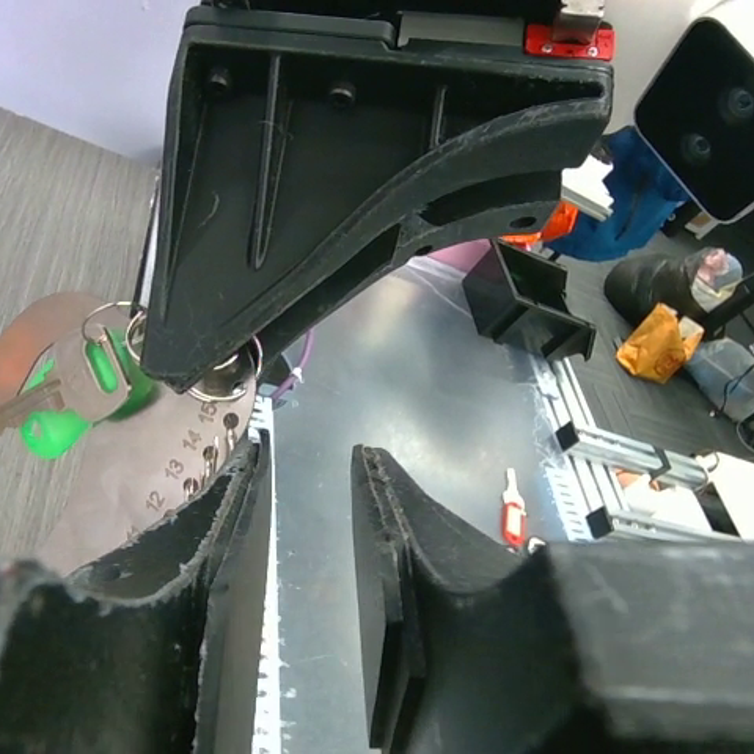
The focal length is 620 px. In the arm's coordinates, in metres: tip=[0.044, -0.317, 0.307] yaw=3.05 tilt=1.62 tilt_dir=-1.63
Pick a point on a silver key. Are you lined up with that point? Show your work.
Silver key: at (69, 385)
Spot straight below the gripper: (82, 733)
Offset right in the image ≈ -0.058 m
Offset up in the image ≈ 0.023 m
Image right, in the arm's axes = (cos(yaw), sin(yaw)) = (cos(3.05), sin(3.05)) = (-0.996, 0.091)
Image up, in the arm's axes = (-sin(yaw), cos(yaw)) = (-0.091, -0.996)
Move = offset right * image right + offset up * image up = -0.058 * (-0.996, 0.091) + 0.023 * (-0.091, -0.996) = (0.056, -0.028) m
New position = tip + move = (0.044, -0.317) + (0.056, -0.028) = (0.100, -0.345) m
Distance to move = sqrt(0.056^2 + (-0.028)^2) = 0.063 m
Lined up (within 0.02 m)? 0.063 >= 0.02, so no
